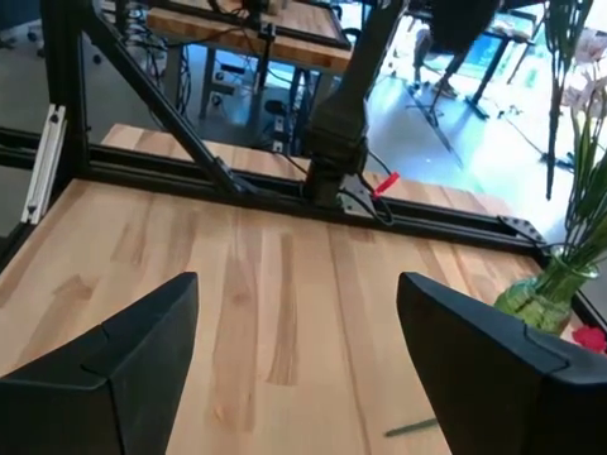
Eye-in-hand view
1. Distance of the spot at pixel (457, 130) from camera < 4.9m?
yes
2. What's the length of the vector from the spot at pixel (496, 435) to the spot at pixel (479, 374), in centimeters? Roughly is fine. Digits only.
1
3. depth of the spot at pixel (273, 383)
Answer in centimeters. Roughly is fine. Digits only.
39
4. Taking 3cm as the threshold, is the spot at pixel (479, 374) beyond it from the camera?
yes
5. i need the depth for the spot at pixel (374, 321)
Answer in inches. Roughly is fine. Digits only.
19
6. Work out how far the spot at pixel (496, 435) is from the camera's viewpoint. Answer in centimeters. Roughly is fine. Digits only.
7
